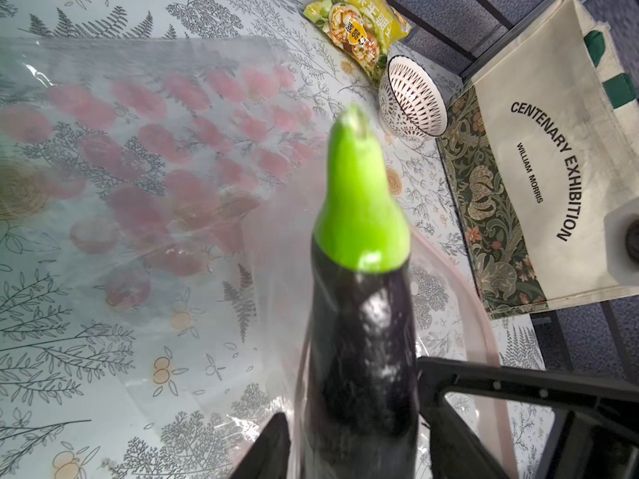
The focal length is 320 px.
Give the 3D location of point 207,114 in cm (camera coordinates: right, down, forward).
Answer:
(-10.1, -10.8, 31.0)

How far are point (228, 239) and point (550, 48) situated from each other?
1.397 ft

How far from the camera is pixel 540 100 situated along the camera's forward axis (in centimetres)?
37.3

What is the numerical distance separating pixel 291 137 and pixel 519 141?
0.989 feet

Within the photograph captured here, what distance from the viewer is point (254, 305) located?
278 mm

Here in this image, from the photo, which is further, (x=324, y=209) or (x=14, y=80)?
(x=14, y=80)

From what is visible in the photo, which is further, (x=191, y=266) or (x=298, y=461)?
(x=191, y=266)

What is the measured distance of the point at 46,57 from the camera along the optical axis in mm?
258

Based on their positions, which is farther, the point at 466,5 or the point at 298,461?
the point at 466,5

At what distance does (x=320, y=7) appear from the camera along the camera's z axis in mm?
413

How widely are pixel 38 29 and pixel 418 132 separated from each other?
357 millimetres

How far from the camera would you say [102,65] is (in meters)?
0.28

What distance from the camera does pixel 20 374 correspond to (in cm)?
19.9

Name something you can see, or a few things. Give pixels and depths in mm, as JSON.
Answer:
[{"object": "glossy dark purple eggplant", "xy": [365, 336], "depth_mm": 68}]

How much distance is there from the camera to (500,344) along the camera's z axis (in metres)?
0.44

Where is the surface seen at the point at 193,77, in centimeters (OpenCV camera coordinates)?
(-11.5, -14.2, 31.5)

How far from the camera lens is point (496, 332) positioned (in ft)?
1.45

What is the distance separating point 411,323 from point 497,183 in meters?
0.44
